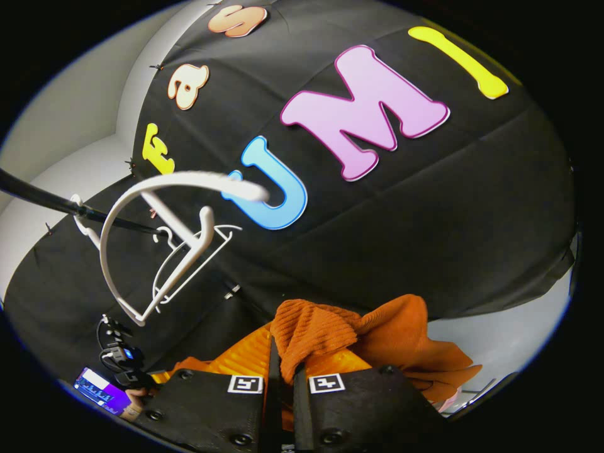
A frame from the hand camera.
Question: Tell me which of point [345, 148] and point [211, 197] is more distant from the lens.
Answer: point [211, 197]

Question: Is distance camera to point [228, 274] smaller than 1300 millimeters?
Answer: Yes

Question: how far is it point [228, 274] to point [245, 299]
[mm] Digits only.
Answer: 199

